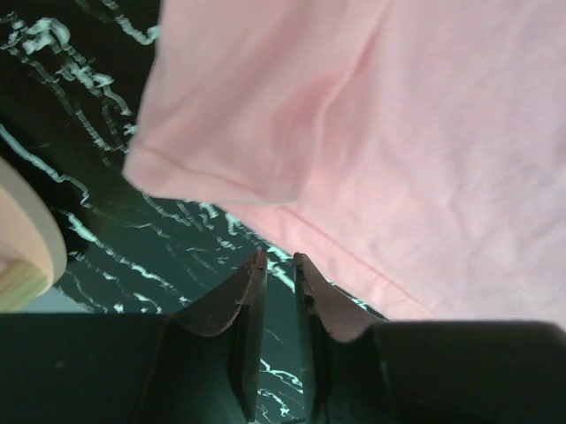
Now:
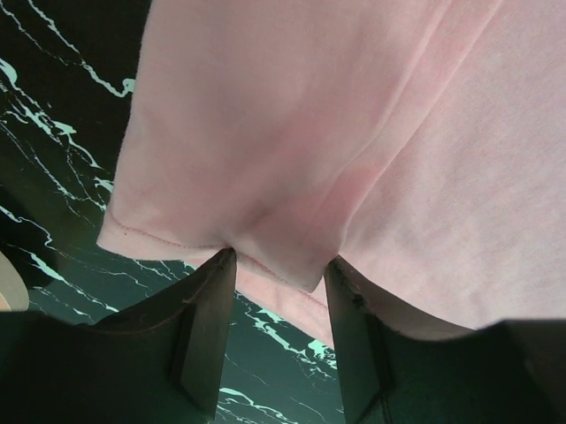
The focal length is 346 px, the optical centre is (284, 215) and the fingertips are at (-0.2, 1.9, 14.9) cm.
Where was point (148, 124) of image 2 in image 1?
[169, 56]
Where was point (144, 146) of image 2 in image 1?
[166, 75]
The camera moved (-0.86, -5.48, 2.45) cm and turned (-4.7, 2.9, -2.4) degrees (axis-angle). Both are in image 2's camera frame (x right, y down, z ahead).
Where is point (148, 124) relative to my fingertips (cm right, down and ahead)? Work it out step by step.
Match in image 1: (169, 56)
Lens distortion: small
With the camera's turn undone = (169, 56) rotated by (4.7, -2.9, 2.4) degrees = (152, 11)
Parallax in y = 11 - 124 = -113 px
Pixels from centre = 11 - 215 = -204 px
Depth = (focal length * move down - pixels from centre * move ahead) / parallax = (346 * (-5.48) - (-204) * 2.45) / (-113) = (-1896.08 - (-499.8)) / (-113) = -1396.28 / (-113) = 12.4 cm
Right of the camera = (x - centre x) * depth / focal length = (148 - 284) * 12.4 / 346 = -4.9 cm
Down from the camera = (y - centre y) * depth / focal length = (124 - 215) * 12.4 / 346 = -3.3 cm
From the fingertips = (right, down, depth) - fingertips = (-4.9, -3.3, 12.4) - (-0.2, 1.9, 14.9) = (-4.7, -5.2, -2.5) cm
If I closed now, would that point be between the fingertips? no
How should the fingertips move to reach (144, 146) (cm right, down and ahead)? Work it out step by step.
Match in image 1: (166, 75)
Lens distortion: small
With the camera's turn undone = (166, 75) rotated by (4.7, -2.9, 2.4) degrees = (148, 32)
Parallax in y = 32 - 146 = -114 px
Pixels from centre = 32 - 215 = -183 px
Depth = (focal length * move down - pixels from centre * move ahead) / parallax = (346 * (-5.48) - (-183) * 2.45) / (-114) = (-1896.08 - (-448.35)) / (-114) = -1447.73 / (-114) = 12.7 cm
Right of the camera = (x - centre x) * depth / focal length = (144 - 284) * 12.7 / 346 = -5.1 cm
Down from the camera = (y - centre y) * depth / focal length = (146 - 215) * 12.7 / 346 = -2.5 cm
From the fingertips = (right, down, depth) - fingertips = (-5.1, -2.5, 12.7) - (-0.2, 1.9, 14.9) = (-4.9, -4.4, -2.2) cm
If I closed now, would that point be between the fingertips? no
